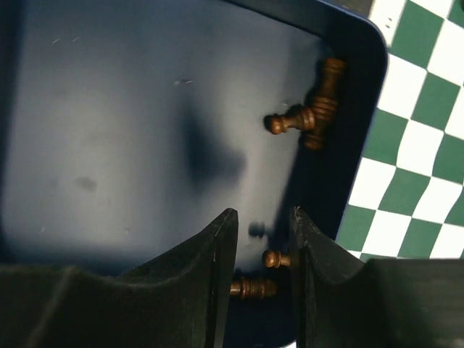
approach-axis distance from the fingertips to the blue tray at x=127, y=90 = 6.7 cm
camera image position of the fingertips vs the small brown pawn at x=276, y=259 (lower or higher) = Higher
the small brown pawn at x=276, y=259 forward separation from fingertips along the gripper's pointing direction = 0.5 cm
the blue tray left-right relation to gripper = Left
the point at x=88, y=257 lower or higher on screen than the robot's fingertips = Lower
